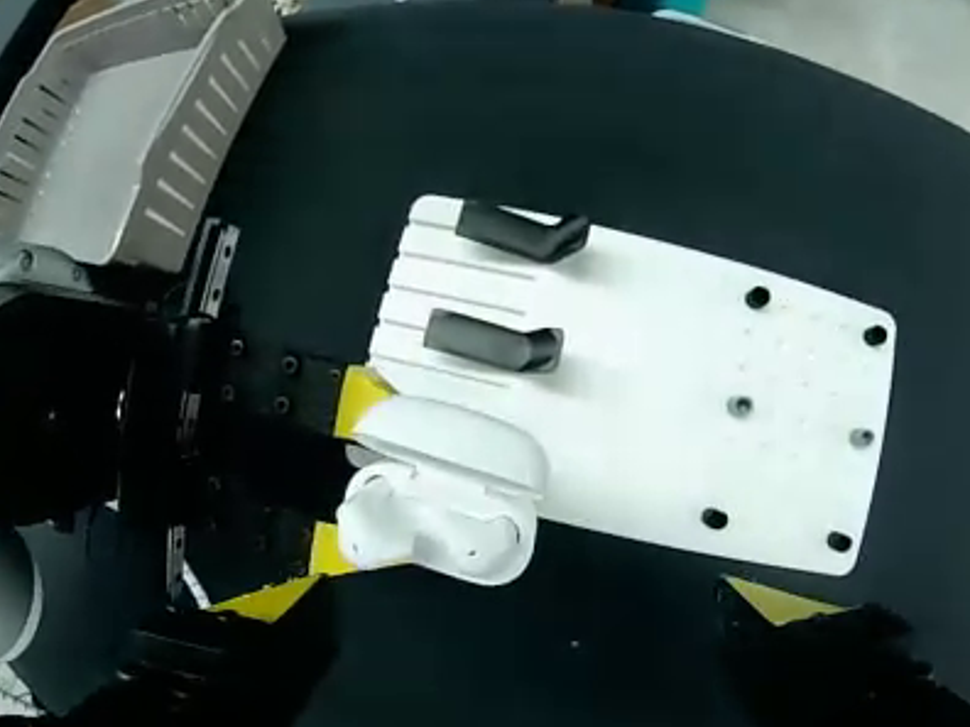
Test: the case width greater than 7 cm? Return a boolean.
False

